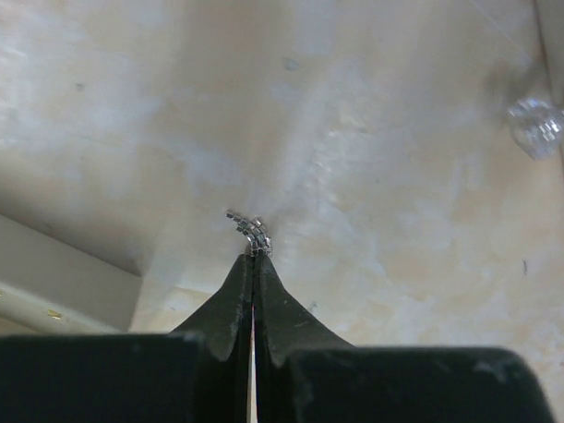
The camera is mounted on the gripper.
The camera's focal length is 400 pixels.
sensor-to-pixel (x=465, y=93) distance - 134 mm
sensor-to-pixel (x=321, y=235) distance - 151 mm
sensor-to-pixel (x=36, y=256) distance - 124 mm
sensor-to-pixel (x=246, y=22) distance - 115 mm
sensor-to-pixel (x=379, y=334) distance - 179 mm
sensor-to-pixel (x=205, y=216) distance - 141 mm
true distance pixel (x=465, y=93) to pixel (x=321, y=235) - 67 mm
